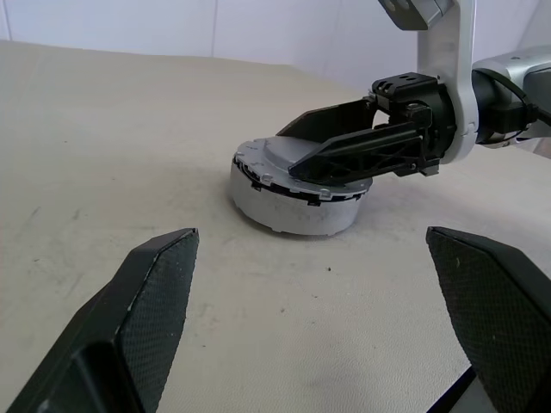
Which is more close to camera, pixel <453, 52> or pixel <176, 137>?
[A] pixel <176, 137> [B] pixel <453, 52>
[B]
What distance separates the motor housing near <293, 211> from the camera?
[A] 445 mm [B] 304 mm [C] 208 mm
[C]
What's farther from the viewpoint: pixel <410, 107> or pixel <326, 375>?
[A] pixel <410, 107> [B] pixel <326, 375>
[A]
